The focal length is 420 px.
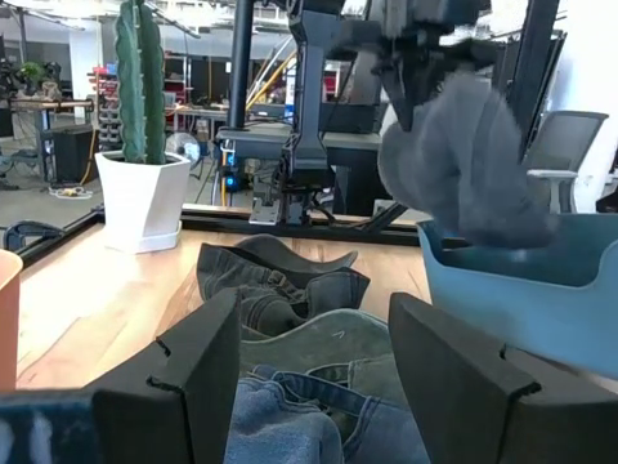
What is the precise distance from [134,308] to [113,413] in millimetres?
541

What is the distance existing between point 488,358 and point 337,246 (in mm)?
798

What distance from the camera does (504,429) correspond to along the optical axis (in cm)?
6.3

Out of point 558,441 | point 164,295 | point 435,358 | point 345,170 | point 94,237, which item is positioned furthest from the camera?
point 345,170

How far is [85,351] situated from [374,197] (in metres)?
1.084

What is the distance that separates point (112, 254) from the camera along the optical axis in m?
0.711

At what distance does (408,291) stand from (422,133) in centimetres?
31.0

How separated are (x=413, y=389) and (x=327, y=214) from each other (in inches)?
34.38

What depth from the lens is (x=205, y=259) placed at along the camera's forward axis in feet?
2.071

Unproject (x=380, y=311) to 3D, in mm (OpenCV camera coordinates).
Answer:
(100, 113, 598)

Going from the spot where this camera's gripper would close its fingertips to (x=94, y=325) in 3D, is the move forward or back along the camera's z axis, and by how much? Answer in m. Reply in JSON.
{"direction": "forward", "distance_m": 0.369}

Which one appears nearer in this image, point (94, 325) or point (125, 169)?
point (94, 325)

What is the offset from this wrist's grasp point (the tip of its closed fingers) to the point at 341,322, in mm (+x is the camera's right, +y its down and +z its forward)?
(29, 70, 308)

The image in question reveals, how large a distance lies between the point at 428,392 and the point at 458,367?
0.015 m

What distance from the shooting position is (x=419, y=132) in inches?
17.78

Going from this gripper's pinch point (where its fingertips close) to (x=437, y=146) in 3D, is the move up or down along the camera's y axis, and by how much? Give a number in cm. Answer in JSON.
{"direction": "up", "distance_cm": 10.8}

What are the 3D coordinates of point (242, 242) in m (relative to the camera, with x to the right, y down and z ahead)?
(-0.115, 0.019, 0.713)

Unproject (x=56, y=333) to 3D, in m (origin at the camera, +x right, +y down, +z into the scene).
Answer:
(-0.288, 0.115, 0.454)

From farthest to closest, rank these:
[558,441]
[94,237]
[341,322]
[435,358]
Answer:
[94,237]
[341,322]
[435,358]
[558,441]

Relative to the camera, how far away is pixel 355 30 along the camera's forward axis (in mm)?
412

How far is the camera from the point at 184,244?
0.799 metres

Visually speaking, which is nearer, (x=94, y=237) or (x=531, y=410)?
(x=531, y=410)

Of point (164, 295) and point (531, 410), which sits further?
point (164, 295)

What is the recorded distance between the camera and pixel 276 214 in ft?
3.115

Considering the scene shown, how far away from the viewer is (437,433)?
0.083 meters

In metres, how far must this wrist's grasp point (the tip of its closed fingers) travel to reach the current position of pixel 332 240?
0.803

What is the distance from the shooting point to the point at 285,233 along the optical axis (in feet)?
2.978
